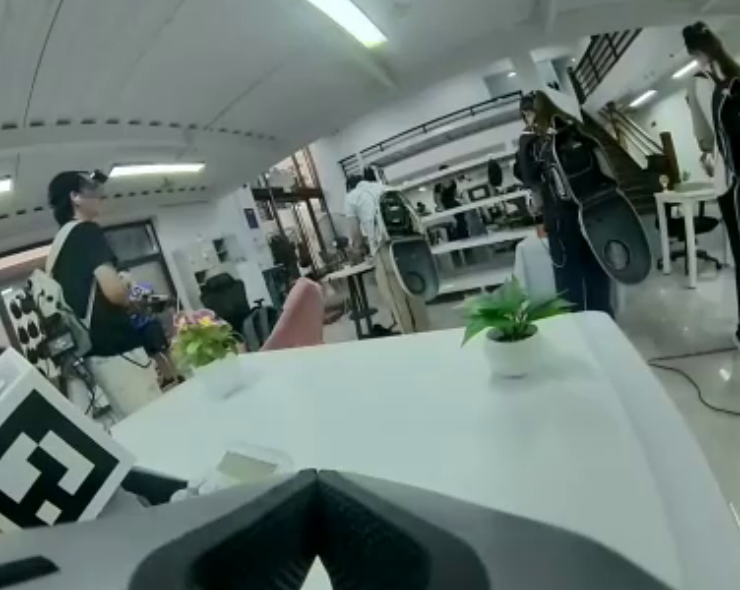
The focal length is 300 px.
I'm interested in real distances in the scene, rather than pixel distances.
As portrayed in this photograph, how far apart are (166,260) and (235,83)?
10.075 ft

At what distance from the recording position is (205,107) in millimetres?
2659

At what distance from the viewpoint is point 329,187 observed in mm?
6073

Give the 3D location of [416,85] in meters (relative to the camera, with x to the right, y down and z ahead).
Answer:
(0.669, -2.724, 3.549)

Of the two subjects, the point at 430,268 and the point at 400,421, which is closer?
the point at 400,421

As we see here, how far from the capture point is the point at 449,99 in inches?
278.94

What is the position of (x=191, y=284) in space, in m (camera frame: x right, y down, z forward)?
(-2.881, -0.232, 4.308)

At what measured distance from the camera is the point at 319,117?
403.7cm

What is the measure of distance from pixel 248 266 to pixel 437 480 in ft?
18.098

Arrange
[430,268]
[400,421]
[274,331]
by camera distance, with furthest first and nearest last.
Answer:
[430,268], [274,331], [400,421]

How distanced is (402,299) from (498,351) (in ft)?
6.573

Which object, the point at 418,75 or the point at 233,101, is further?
the point at 418,75

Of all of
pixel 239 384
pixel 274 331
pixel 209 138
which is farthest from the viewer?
pixel 209 138

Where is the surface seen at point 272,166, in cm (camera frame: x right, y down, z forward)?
(-151.0, -211.9, 448.6)

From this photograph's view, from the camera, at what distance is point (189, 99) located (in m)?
2.398

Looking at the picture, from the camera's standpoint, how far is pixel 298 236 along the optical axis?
5670 mm

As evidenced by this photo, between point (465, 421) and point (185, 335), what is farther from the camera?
point (185, 335)

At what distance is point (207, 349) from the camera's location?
41.5cm

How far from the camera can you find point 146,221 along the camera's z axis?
4.123 m

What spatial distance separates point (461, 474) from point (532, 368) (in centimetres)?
15.4

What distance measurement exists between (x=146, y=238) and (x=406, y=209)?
4431 mm

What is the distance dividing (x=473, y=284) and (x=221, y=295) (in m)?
2.794

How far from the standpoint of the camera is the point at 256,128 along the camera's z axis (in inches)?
144.56
